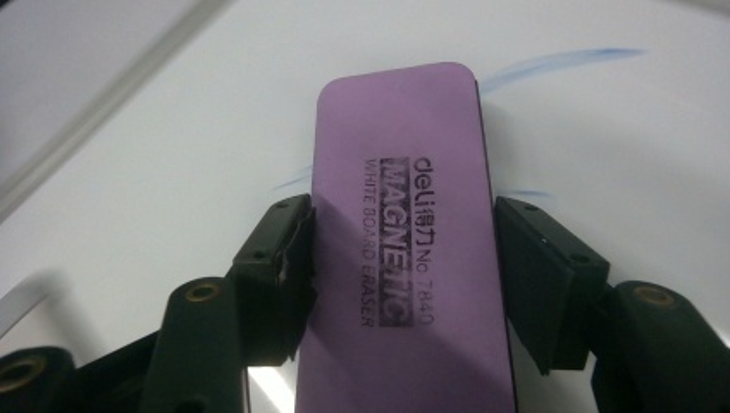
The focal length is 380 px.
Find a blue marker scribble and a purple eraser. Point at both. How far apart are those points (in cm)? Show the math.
Blue marker scribble: pixel (548, 64), depth ≈ 14.0 cm
Purple eraser: pixel (403, 350), depth ≈ 7.7 cm
Offset across the image ≈ 10.3 cm
Depth offset = 14.0 - 7.7 = 6.3 cm
Distance = √(offset across the image² + depth offset²) = √(10.3² + 6.3²) = 12.1 cm
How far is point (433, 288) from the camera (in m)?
0.080
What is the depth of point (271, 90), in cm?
16.7
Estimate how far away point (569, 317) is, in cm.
6.5
